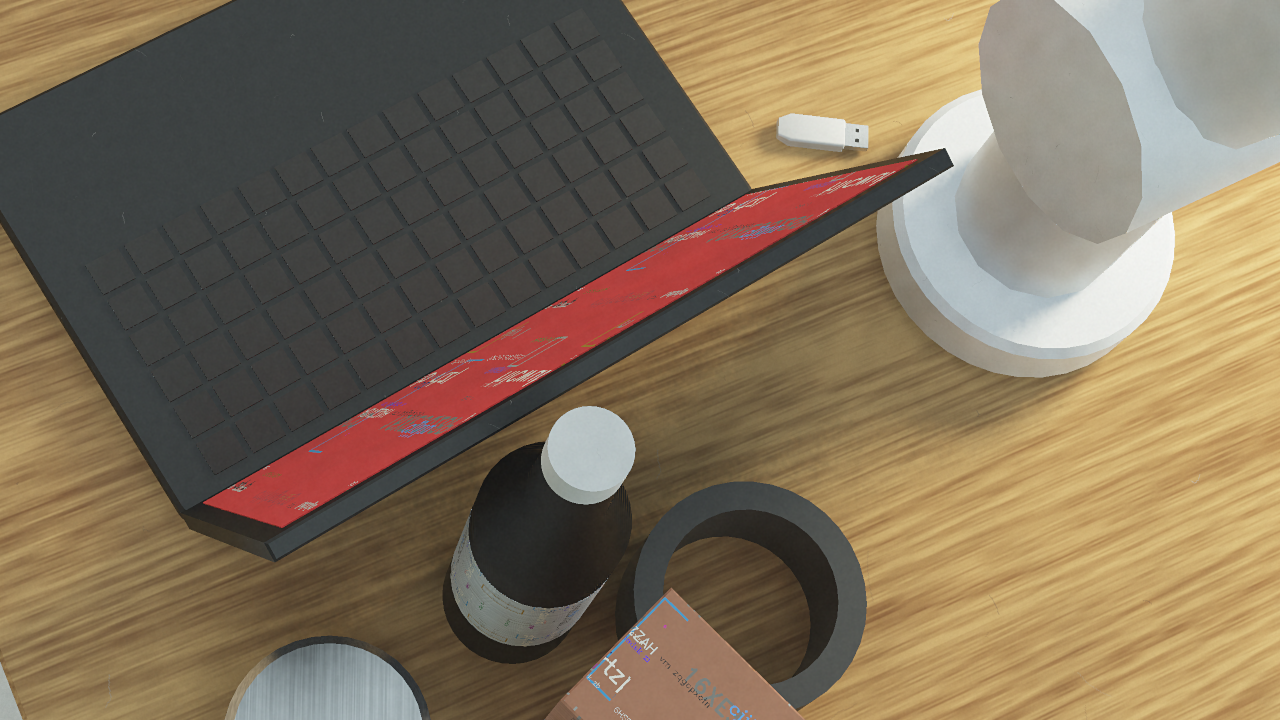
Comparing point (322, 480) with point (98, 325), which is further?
point (98, 325)

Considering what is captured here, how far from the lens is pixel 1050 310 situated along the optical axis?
39.08 inches

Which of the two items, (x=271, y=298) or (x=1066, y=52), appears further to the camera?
(x=271, y=298)

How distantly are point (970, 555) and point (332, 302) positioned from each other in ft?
1.022

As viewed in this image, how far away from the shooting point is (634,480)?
96.8 cm

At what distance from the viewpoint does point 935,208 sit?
0.999 metres

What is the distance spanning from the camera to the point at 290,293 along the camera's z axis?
95.5 cm

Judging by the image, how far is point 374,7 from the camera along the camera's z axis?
1.007 meters

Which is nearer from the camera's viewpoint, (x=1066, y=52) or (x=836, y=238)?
(x=1066, y=52)

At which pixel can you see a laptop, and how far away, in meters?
(381, 236), 0.970 meters

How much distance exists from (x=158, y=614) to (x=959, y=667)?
13.91 inches

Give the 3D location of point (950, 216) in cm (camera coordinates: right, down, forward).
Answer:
(14.4, -6.7, 99.9)

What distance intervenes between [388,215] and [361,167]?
0.026 m

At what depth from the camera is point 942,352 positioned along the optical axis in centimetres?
101.5

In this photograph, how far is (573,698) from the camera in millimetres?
727

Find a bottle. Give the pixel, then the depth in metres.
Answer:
(542, 538), 0.776 metres

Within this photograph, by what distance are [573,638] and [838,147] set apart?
0.272 m

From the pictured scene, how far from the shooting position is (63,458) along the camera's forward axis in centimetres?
92.6

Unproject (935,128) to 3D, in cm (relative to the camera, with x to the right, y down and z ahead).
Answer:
(13.9, -10.9, 101.3)
